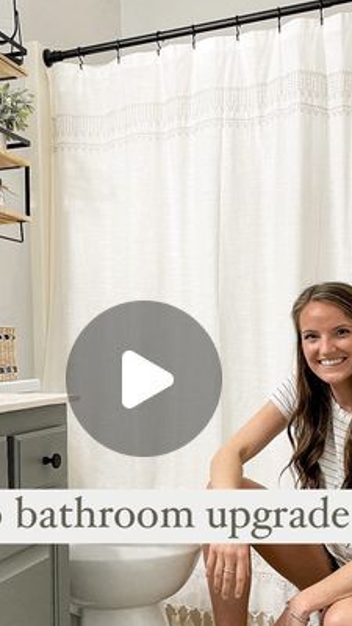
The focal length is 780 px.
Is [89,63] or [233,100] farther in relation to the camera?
[89,63]

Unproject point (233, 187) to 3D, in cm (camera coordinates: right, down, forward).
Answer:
(17, -37, 237)

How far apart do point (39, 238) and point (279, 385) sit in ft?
3.04

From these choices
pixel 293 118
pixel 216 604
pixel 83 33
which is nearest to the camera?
pixel 216 604

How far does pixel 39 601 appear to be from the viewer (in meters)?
1.54

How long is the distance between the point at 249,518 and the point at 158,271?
2.77 feet

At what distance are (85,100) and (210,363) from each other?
0.93 m

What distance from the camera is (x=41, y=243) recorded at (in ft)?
8.26

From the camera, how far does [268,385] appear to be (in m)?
2.31

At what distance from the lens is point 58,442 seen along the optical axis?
5.46 feet

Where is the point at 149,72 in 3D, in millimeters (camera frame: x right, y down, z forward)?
(-84, -741, 2492)

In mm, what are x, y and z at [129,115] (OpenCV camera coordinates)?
(-148, -616, 2502)

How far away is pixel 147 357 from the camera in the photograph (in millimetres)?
2446

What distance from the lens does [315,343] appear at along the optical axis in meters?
1.86

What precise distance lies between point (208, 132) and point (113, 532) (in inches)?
47.9

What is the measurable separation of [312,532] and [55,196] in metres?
1.34

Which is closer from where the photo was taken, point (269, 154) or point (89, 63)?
point (269, 154)

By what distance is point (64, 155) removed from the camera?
256cm

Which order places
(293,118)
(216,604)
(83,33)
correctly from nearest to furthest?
(216,604) < (293,118) < (83,33)

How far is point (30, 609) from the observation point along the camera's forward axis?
1503 millimetres

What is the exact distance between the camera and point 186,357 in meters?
2.41

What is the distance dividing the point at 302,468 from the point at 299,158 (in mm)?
888

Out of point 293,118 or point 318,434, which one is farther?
point 293,118
